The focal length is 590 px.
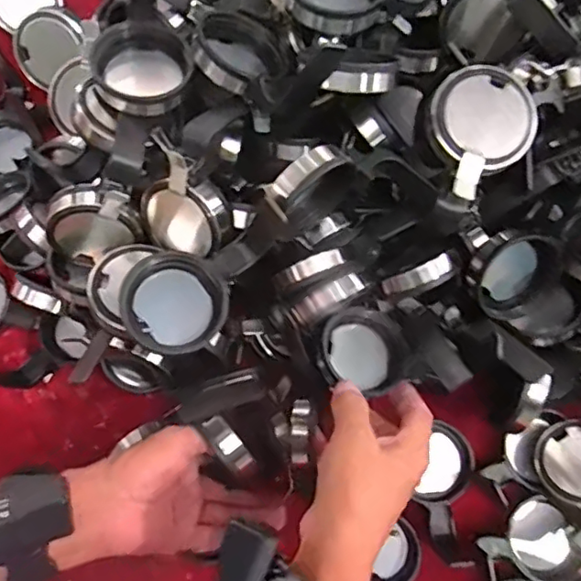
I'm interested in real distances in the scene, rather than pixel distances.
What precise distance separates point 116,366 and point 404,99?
0.342m

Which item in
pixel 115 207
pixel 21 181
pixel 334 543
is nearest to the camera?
pixel 334 543

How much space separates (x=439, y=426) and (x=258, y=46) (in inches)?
14.11

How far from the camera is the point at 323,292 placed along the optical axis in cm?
42.3

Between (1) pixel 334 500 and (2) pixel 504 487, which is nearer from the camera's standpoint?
(1) pixel 334 500

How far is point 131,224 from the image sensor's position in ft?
1.440

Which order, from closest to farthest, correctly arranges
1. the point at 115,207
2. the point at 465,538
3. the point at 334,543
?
the point at 334,543
the point at 115,207
the point at 465,538

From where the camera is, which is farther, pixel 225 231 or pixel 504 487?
pixel 504 487

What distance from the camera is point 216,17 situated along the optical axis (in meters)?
0.440

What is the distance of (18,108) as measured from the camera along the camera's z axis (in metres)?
0.612

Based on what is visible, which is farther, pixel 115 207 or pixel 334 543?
pixel 115 207

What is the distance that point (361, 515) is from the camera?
34.7 centimetres

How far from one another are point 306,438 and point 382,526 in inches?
4.72

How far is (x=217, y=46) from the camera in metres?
0.454

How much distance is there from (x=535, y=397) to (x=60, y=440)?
0.425 m

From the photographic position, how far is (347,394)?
40.6 cm

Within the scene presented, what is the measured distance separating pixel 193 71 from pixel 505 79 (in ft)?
0.710

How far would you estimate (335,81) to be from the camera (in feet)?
1.301

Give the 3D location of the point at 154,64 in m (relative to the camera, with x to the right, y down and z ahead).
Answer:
(-0.103, -0.171, 0.445)

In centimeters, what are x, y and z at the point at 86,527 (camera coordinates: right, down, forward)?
(-13.2, 15.4, 38.1)

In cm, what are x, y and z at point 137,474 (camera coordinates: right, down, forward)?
(-10.5, 12.6, 40.4)

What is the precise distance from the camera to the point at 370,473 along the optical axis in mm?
363

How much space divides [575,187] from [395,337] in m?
0.190
